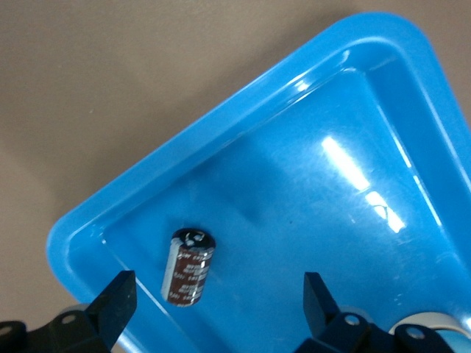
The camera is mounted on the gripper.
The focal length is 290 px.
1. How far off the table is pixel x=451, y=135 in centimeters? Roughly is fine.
3 cm.
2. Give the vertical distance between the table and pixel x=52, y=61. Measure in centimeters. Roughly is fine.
0 cm.
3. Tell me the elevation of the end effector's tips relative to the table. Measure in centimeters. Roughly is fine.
5 cm.
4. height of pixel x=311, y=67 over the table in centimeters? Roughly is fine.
3 cm.
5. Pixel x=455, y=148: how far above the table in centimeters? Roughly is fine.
3 cm.
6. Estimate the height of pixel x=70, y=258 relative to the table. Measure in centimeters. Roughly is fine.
3 cm.
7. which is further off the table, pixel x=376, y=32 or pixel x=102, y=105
Pixel x=376, y=32.
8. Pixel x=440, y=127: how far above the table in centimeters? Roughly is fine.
3 cm.
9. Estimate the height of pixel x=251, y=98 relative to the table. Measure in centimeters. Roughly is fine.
3 cm.
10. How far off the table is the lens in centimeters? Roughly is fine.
19 cm.
